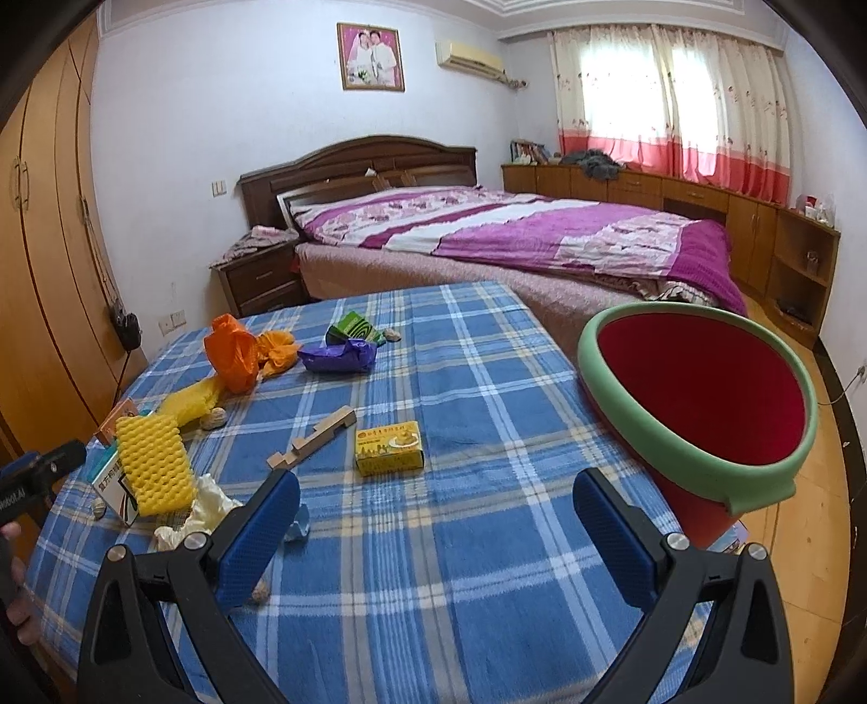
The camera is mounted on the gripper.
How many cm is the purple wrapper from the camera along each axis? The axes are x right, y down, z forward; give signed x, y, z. (-8.8, -1.6, 29.4)
